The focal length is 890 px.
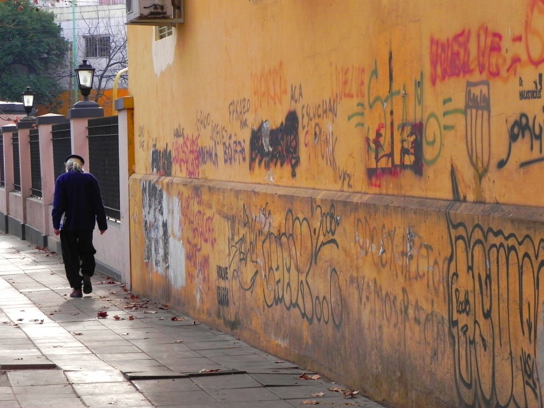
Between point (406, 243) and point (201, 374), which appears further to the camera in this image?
point (201, 374)

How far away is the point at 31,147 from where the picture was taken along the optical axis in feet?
66.8

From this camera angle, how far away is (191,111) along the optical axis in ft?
31.8

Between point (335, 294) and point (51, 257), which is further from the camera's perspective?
point (51, 257)

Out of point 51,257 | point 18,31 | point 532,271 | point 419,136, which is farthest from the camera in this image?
point 18,31

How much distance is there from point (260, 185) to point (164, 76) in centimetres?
325

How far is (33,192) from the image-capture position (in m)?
20.3

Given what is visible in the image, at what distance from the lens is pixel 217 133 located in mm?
8938

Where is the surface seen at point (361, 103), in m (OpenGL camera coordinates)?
(0.61, 0.69, -6.13)

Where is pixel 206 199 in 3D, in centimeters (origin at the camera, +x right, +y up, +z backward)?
(-67, 5, -914)

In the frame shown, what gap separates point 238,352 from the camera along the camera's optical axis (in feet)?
25.8

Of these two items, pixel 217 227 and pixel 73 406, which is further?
pixel 217 227

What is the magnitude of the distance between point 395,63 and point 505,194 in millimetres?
1447

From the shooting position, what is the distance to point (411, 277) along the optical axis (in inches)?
216

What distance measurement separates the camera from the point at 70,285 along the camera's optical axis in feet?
38.3

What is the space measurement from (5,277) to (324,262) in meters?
8.26

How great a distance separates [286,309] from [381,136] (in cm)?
209

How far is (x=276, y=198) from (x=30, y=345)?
2.63 metres

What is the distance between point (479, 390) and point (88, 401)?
2.67 metres

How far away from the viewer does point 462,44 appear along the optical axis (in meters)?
4.97

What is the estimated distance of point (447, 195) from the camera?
5148mm

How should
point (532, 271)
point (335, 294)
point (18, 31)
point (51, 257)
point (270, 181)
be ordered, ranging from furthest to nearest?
point (18, 31), point (51, 257), point (270, 181), point (335, 294), point (532, 271)

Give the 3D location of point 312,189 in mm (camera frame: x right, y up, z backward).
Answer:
(316, 116, -6918)
